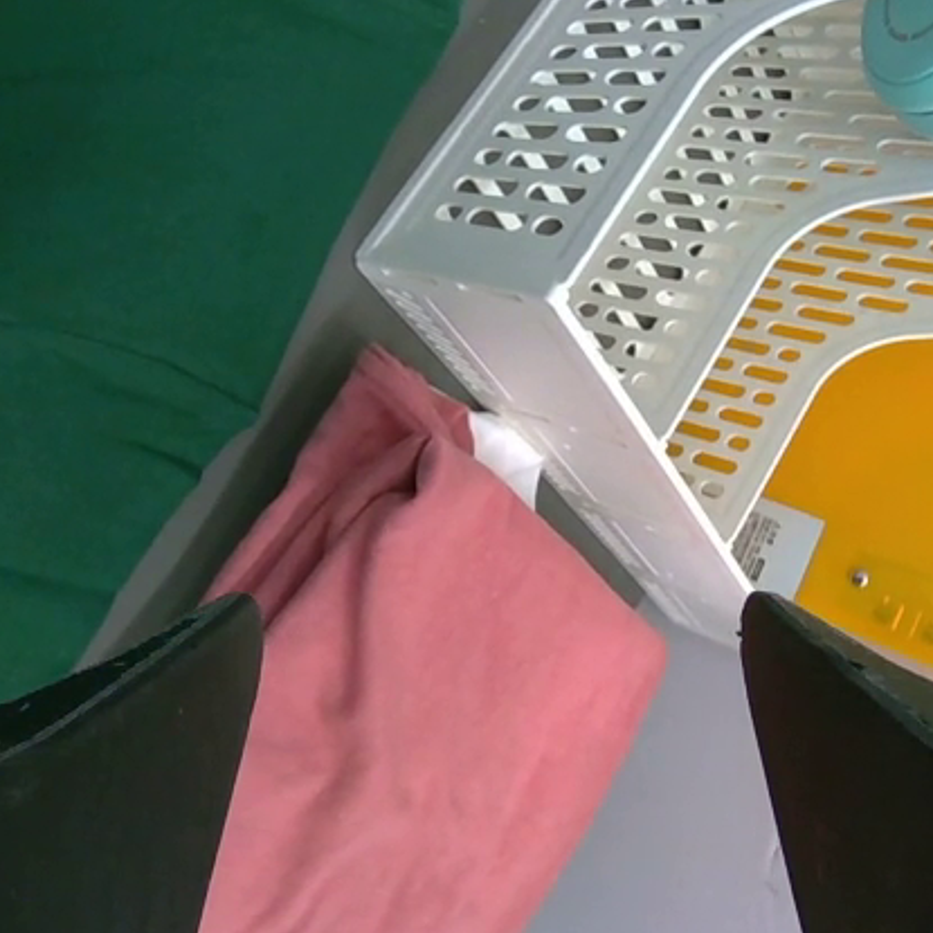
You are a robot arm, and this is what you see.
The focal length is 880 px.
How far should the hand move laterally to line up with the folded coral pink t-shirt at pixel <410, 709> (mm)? Should be 33 millimeters to the left.
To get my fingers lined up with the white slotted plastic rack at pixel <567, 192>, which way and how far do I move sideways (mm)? For the white slotted plastic rack at pixel <567, 192>: 18 millimeters to the right.
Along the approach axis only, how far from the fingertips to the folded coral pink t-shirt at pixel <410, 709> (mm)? Roughly 54 millimeters.
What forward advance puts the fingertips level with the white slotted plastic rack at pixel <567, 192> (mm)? Something like 158 millimeters.
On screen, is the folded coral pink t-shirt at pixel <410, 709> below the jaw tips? Yes.
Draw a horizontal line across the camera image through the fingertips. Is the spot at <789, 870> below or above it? In the camera image, the spot at <789, 870> is below the fingertips.
